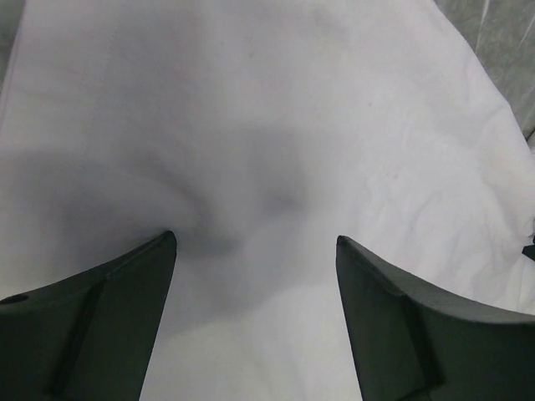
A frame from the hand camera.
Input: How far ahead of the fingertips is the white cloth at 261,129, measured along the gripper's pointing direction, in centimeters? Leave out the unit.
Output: 4.6
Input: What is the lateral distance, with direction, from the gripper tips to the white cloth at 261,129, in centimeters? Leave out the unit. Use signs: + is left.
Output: -0.3
